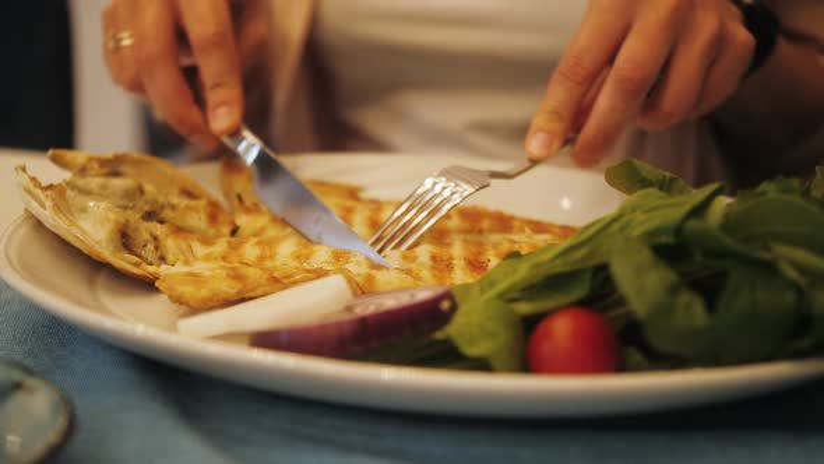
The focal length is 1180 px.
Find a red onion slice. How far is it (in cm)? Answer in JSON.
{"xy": [366, 323], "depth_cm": 34.2}
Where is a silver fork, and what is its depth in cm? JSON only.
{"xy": [435, 203], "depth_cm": 45.8}
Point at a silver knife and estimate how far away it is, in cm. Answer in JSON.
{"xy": [295, 197], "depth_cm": 47.9}
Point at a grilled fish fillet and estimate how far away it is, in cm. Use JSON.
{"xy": [247, 234], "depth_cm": 47.8}
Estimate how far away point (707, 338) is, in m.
0.33
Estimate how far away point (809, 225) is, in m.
0.34
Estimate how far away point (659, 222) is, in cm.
34.4
